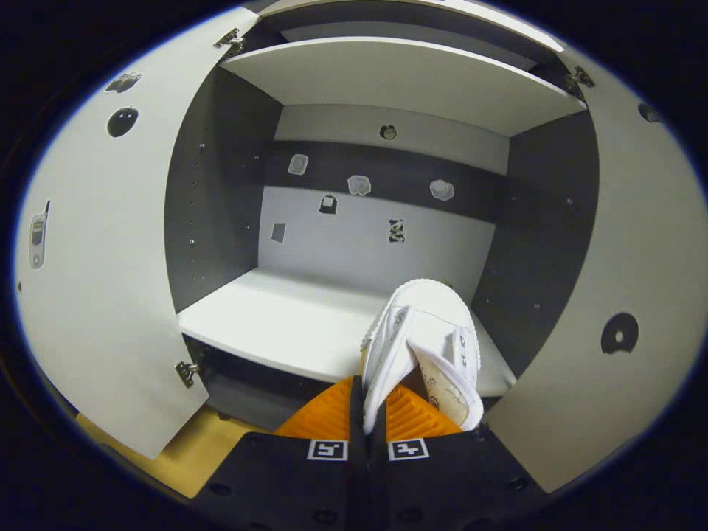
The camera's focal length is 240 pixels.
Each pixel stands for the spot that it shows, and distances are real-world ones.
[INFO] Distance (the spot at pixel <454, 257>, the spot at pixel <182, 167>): 19.4 inches
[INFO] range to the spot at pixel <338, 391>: 4.5 inches
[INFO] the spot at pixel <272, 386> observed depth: 15.4 inches
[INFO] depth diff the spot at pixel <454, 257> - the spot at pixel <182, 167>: 8.7 inches
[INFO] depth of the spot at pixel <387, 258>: 18.2 inches
